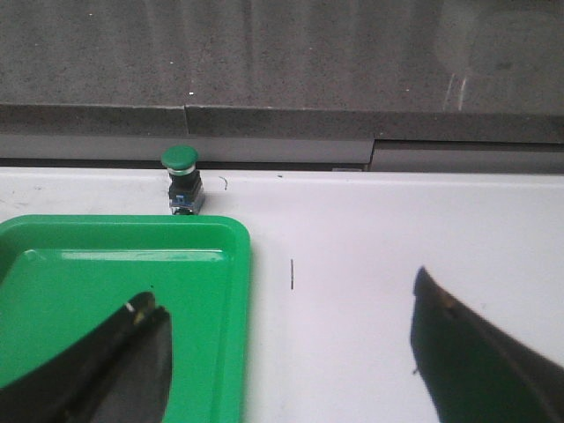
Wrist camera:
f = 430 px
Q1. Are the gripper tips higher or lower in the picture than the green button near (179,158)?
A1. Lower

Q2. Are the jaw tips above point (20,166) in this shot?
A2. No

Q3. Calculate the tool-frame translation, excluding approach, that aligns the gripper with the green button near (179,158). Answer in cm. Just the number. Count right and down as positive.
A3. (-11.1, 4.7)

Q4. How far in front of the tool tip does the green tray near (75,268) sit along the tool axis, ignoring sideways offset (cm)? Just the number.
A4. 28.8

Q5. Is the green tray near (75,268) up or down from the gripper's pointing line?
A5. down

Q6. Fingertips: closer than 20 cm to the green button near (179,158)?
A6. No

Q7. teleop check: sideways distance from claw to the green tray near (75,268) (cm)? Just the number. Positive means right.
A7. -21.0

